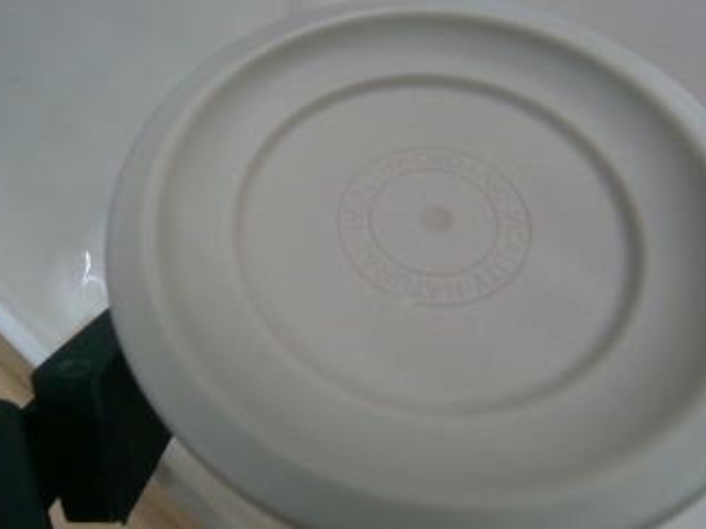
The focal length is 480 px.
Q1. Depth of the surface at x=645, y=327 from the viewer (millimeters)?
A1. Estimated at 69 millimetres.

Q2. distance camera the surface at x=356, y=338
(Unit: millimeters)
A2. Approximately 71 millimetres.

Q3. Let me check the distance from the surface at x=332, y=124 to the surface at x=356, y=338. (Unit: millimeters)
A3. Around 39 millimetres, point to point.

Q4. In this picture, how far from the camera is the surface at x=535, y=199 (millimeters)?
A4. 80 millimetres or so.

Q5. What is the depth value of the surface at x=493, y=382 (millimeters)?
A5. 67 millimetres, roughly.

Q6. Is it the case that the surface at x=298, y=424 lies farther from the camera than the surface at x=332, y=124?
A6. no

